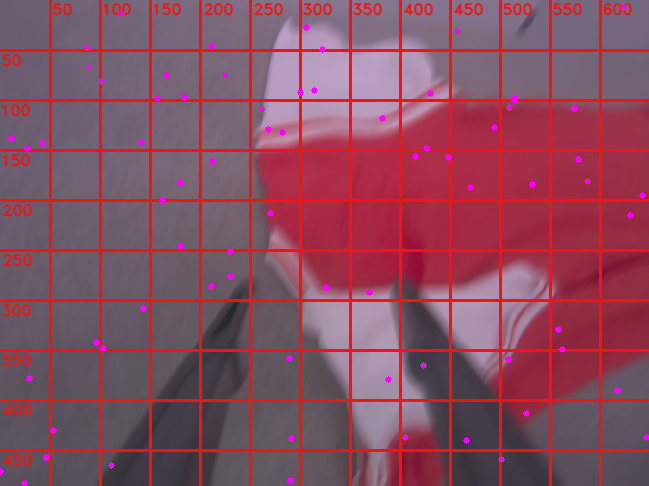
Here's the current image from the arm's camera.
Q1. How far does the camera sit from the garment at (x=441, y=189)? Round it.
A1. 0.23 meters or so.

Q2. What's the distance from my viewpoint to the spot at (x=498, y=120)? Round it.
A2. The depth is 0.27 meters.

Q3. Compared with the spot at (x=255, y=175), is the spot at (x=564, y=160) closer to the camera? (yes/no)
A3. no

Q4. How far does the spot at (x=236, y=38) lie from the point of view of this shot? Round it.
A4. I'd say 0.26 meters.

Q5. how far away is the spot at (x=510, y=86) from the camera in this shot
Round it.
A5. It's roughly 0.31 meters from the lens.

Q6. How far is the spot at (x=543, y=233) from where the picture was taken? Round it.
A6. Depth: 0.25 meters.

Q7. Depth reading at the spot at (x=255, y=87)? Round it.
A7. It's roughly 0.24 meters from the lens.

